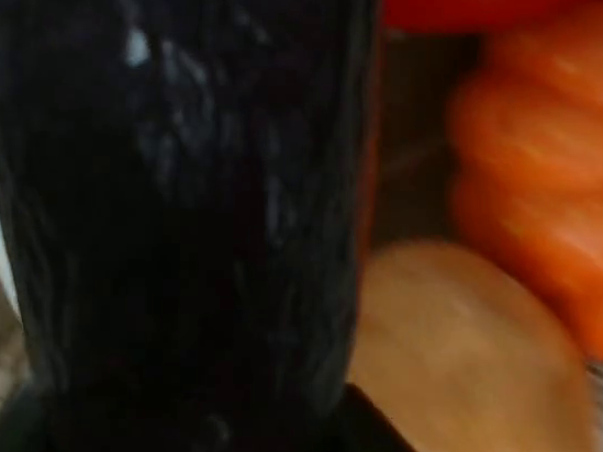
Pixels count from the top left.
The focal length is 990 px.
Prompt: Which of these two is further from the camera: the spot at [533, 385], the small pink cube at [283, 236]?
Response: This photo doesn't show any small pink cube.

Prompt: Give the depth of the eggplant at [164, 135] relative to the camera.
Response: ~76 mm.

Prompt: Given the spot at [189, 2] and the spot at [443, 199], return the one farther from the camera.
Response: The spot at [443, 199].

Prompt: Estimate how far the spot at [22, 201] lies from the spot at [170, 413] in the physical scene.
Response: ~24 mm.

